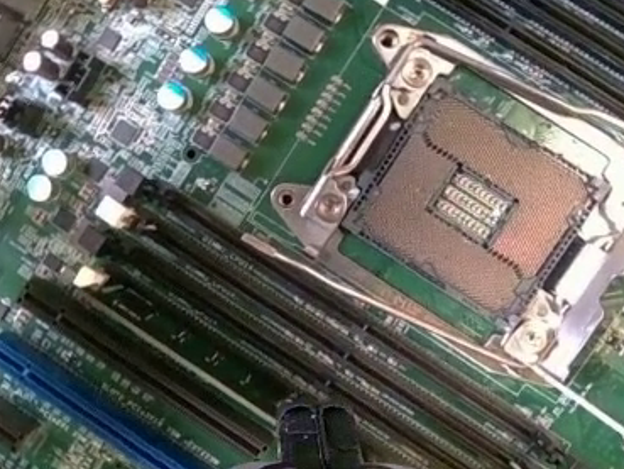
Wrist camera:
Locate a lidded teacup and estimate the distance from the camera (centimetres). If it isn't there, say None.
None

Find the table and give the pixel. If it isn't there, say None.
None

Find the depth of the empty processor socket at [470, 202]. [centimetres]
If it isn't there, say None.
Roughly 20.3cm from the viewpoint.

